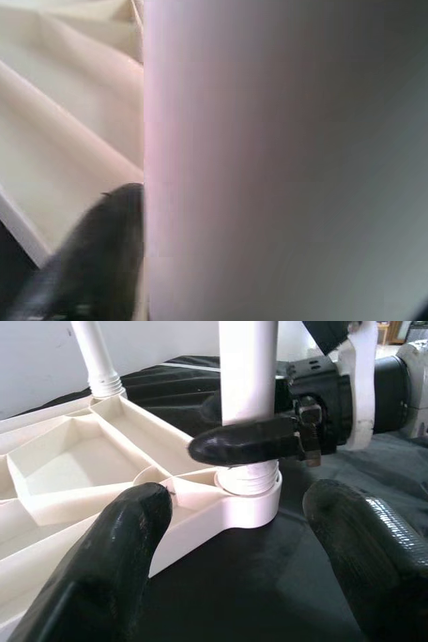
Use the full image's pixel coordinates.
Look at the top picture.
I wonder if the spot at column 112, row 200 is further away from the camera than the spot at column 220, row 1. Yes
How far is the leg @ column 308, row 156 from where the picture was taken? Approximately 0.051 metres
is the camera less than 0.09 metres away from the spot at column 369, row 25 Yes
distance the leg @ column 308, row 156 and the spot at column 71, row 254 Approximately 0.043 metres
Measure the spot at column 317, row 132 to the spot at column 347, row 113, straight line. Approximately 0.004 metres
